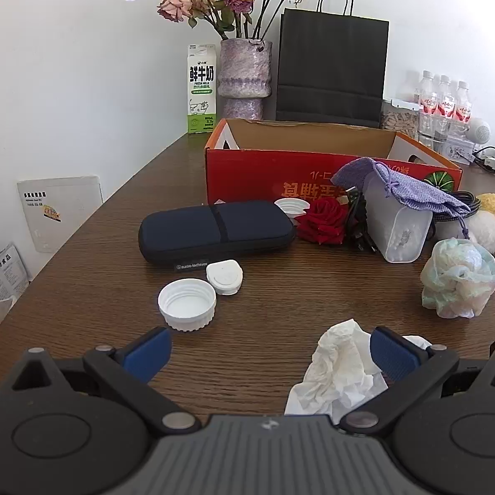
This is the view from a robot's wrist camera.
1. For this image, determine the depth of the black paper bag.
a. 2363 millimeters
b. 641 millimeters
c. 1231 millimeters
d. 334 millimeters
b.
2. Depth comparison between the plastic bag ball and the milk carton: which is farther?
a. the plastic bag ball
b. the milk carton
b.
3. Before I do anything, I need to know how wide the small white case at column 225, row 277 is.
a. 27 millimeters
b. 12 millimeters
a.
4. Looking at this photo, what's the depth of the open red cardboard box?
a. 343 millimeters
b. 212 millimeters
a.
